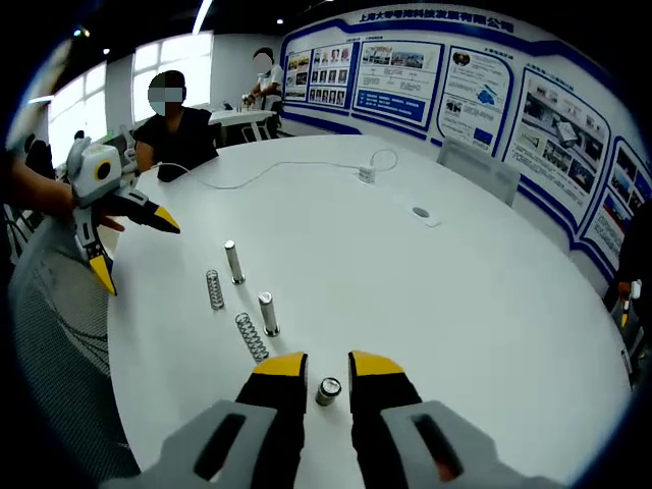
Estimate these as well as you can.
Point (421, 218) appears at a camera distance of 42cm.
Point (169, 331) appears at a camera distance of 18cm.
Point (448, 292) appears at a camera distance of 27cm.
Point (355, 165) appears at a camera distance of 62cm.
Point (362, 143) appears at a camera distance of 90cm.
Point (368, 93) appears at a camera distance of 214cm.
